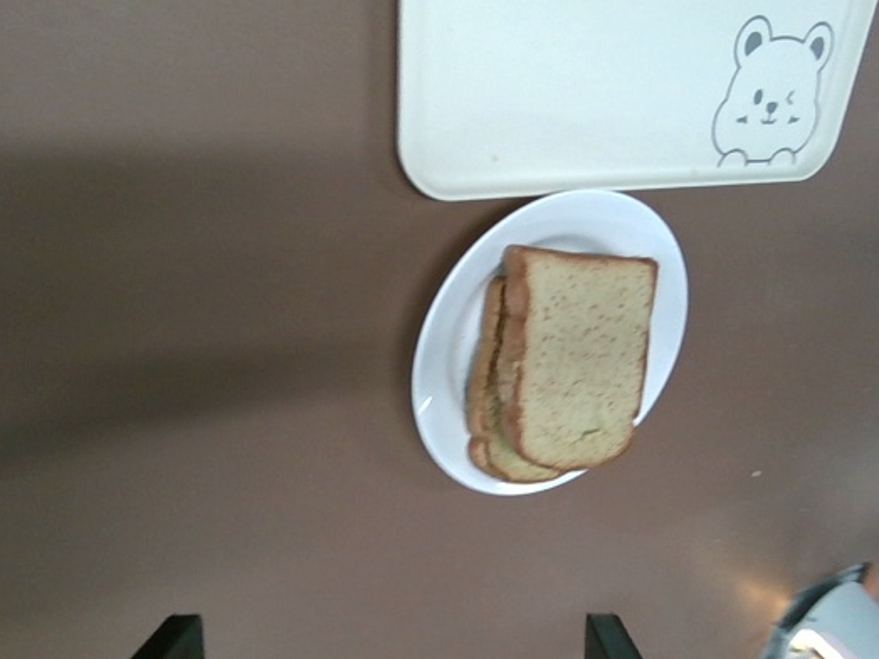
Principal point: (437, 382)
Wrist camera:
how far away is the bread from the gripper's fingertips in x, y and z? use mm and camera axes x right, y down, z forward, measuring from the fingertips.
(100, -78, 252)
